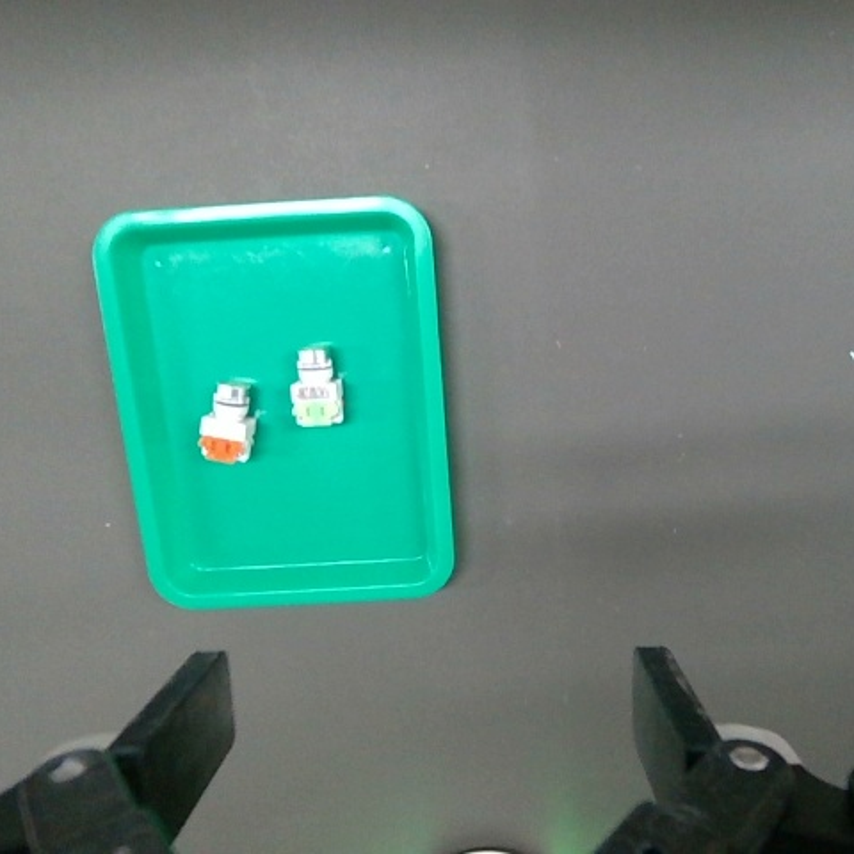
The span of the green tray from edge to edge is 26.2 cm.
